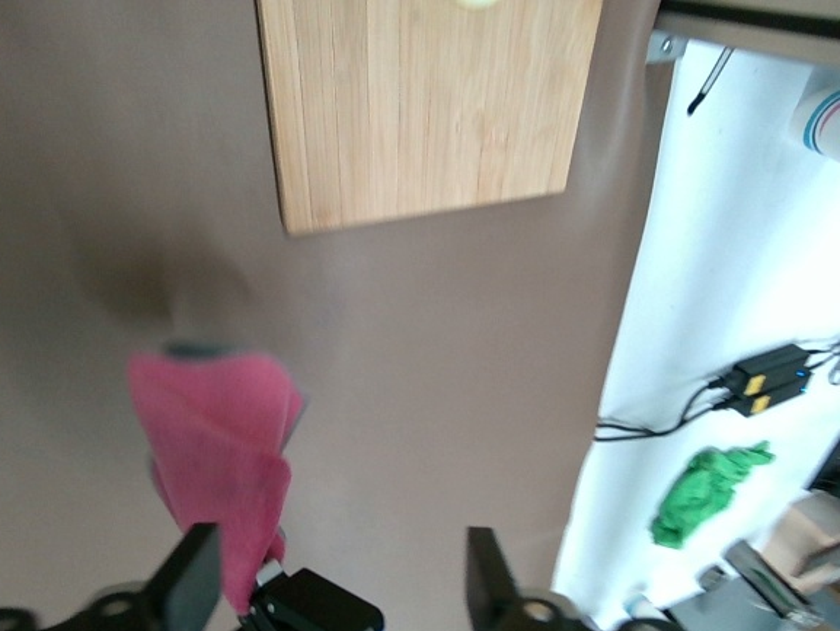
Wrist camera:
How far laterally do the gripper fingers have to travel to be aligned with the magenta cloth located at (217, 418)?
7.6 cm to the left
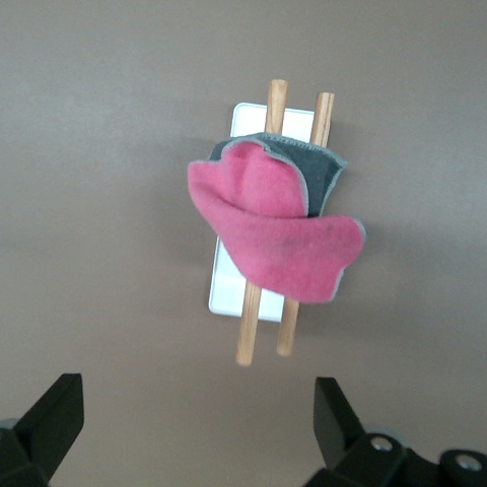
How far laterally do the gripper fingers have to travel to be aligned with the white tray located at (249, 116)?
3.7 cm to the right
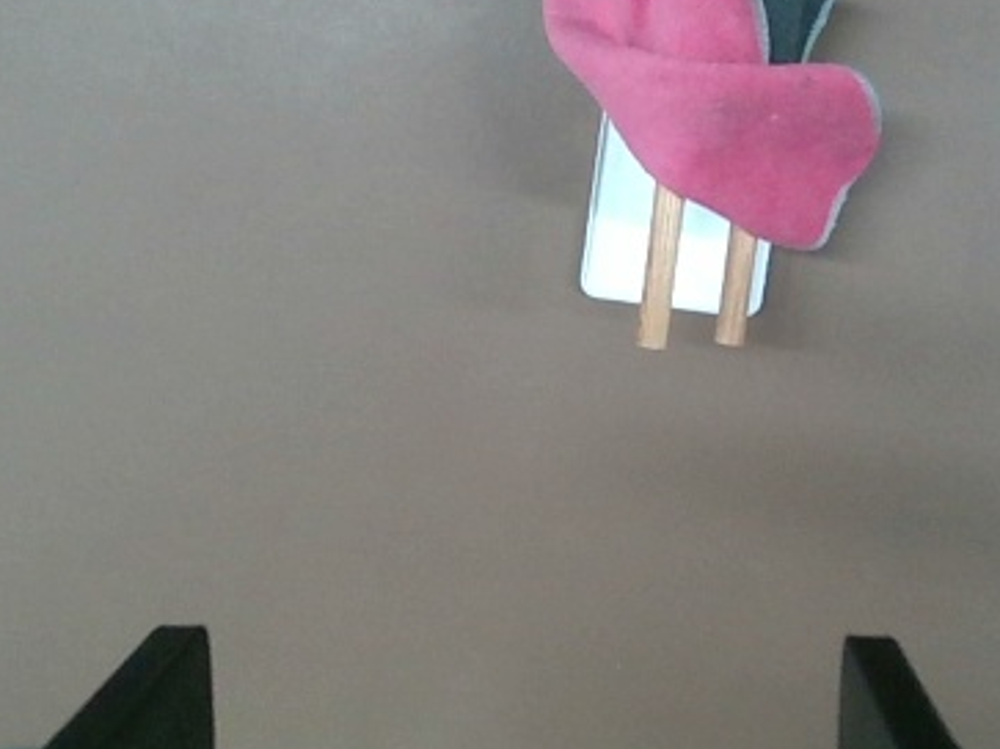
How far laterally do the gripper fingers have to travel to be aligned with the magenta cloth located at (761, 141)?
8.7 cm to the right
